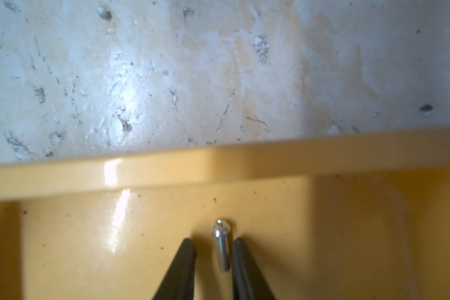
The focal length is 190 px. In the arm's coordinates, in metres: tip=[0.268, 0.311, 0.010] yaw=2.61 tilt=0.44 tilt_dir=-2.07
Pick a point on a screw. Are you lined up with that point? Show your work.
Screw: pixel (221, 227)
Going straight down, the gripper lands at: (204, 250)
Gap right in the picture ≈ 0.009 m
Gap up in the picture ≈ 0.013 m
Picture right, in the arm's axes = (cos(yaw), sin(yaw)) = (cos(2.61), sin(2.61)) = (-0.862, 0.507)
Picture up, in the arm's axes = (-sin(yaw), cos(yaw)) = (-0.507, -0.862)
Move = gap right × picture right + gap up × picture up = 0.009 × (-0.862, 0.507) + 0.013 × (-0.507, -0.862) = (-0.014, -0.007) m
Goal = tip + move = (0.268, 0.311) + (-0.014, -0.007) = (0.254, 0.304) m
Length of the move = √((-0.014)² + (-0.007)²) = 0.016 m
Lined up (within 0.02 m)? 0.016 < 0.02, so yes
